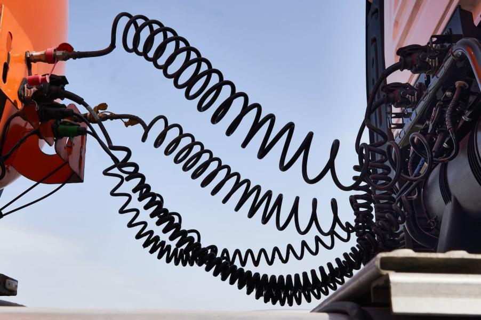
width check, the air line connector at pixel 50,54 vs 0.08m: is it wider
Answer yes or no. No.
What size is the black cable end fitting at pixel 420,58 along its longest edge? Around 0.12m.
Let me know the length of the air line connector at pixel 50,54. Around 0.14m.
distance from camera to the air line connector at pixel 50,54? Around 2.03m.
